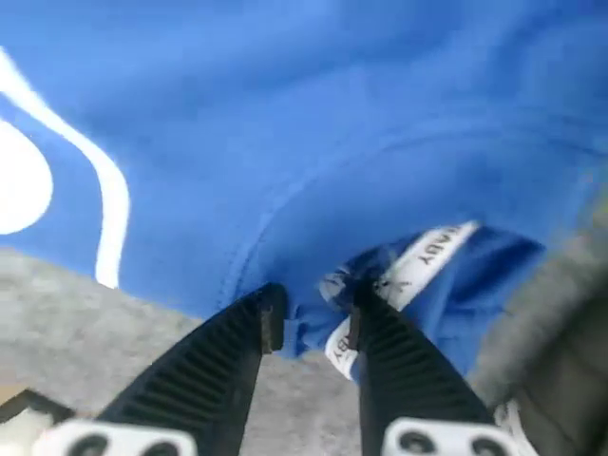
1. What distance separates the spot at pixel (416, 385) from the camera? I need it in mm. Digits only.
89
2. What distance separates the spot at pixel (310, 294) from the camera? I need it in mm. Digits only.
119
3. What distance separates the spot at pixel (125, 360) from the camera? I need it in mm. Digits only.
142
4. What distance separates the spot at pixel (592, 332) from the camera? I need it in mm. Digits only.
110
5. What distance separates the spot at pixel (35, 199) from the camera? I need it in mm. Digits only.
119
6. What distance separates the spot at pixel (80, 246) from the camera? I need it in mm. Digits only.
126
